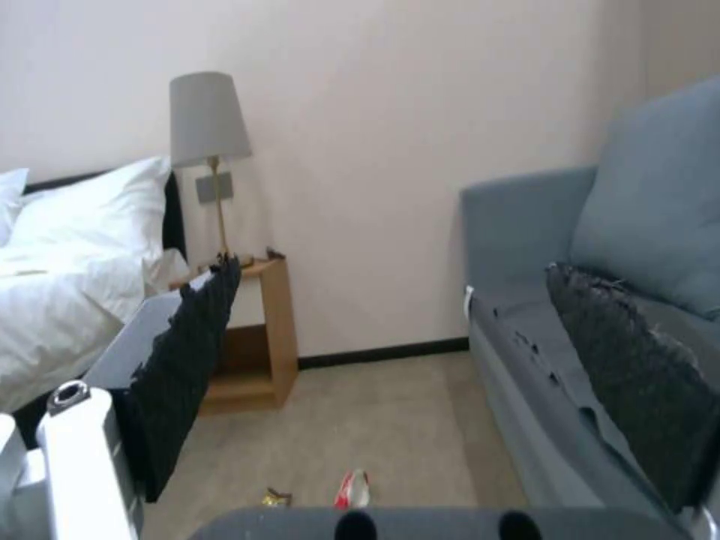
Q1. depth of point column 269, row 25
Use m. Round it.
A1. Around 1.6 meters.

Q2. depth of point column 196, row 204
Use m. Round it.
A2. Around 1.7 meters.

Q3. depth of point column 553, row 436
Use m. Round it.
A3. Around 0.6 meters.

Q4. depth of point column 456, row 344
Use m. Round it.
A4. Around 1.7 meters.

